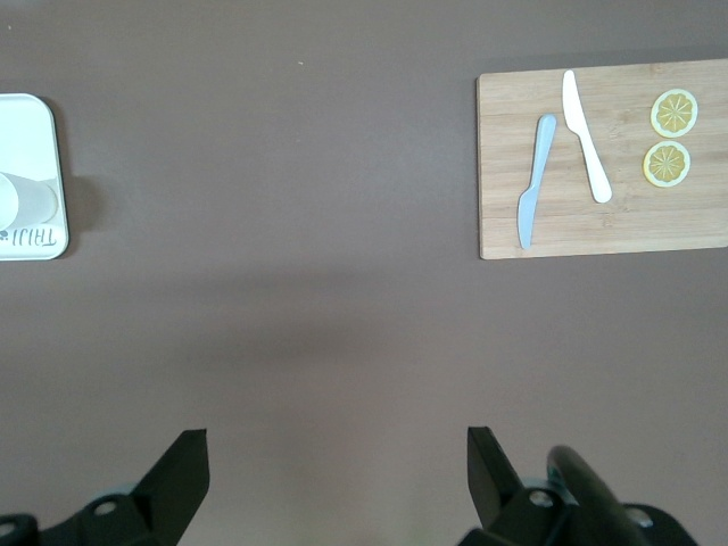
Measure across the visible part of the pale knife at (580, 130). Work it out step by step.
True span ≈ 17.2 cm
Opposite edges: (563, 77), (603, 202)
Span in the image = √((603 - 563)² + (202 - 77)²) = 131 px
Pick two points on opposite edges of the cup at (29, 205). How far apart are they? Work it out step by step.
True span ≈ 6.0 cm
Opposite edges: (29, 179), (29, 225)
Span in the image = 225 - 179 = 46 px
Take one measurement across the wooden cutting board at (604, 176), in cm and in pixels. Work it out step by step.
True span ≈ 24.1 cm
Opposite edges: (599, 68), (609, 253)
Span in the image = √((609 - 599)² + (253 - 68)²) = 185 px
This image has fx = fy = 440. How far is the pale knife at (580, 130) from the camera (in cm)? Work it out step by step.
Distance from the camera = focal length × true span / span in the image = 440 × 17.2 / 131 = 57.8 cm
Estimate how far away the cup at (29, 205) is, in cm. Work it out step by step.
Distance from the camera = focal length × true span / span in the image = 440 × 6.0 / 46 = 57.4 cm
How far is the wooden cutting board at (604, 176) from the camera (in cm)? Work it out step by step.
Distance from the camera = focal length × true span / span in the image = 440 × 24.1 / 185 = 57.3 cm
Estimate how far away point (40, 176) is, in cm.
59.4
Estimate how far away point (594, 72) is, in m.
0.562
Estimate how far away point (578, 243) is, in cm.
59.2
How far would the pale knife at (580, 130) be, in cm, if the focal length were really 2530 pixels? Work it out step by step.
Distance from the camera = focal length × true span / span in the image = 2530 × 17.2 / 131 = 332.2 cm
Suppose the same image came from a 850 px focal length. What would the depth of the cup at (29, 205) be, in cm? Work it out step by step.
Distance from the camera = focal length × true span / span in the image = 850 × 6.0 / 46 = 110.9 cm
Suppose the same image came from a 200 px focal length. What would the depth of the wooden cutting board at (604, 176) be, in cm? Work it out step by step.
Distance from the camera = focal length × true span / span in the image = 200 × 24.1 / 185 = 26.1 cm
